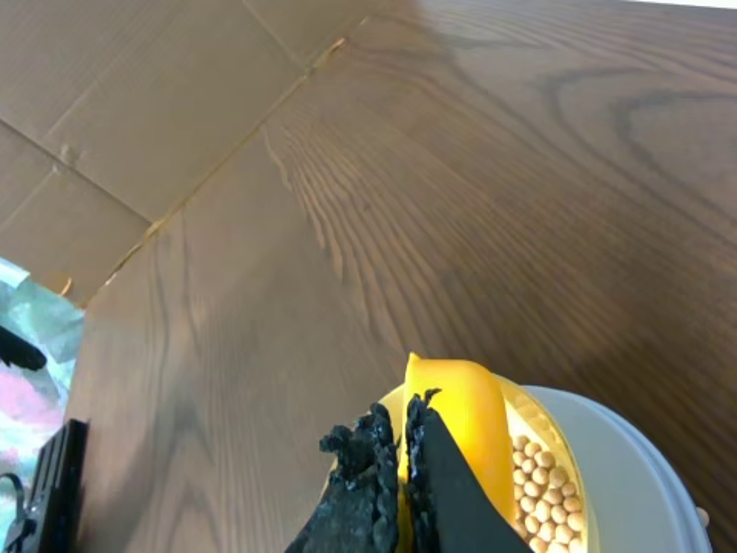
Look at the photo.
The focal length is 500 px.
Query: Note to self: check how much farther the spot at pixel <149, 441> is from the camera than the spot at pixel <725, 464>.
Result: Approx. 310 mm.
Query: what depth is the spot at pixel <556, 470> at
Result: Approx. 167 mm.
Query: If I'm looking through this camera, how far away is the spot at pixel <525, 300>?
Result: Approx. 317 mm.
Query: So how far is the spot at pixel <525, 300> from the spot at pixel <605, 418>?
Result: Approx. 115 mm.
